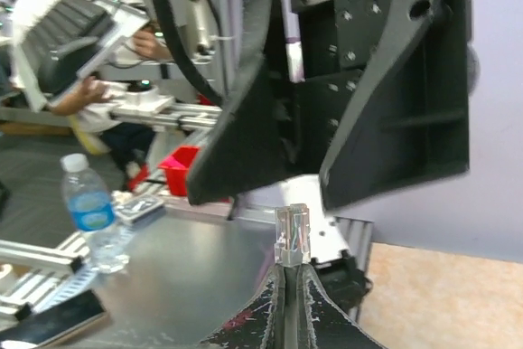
### What would you say the width of the bottle located at <85, 189> is? A rough figure will do.
6 centimetres

### How far does the camera sit from the bottle located at <85, 189>? A rough figure will do.
62 centimetres

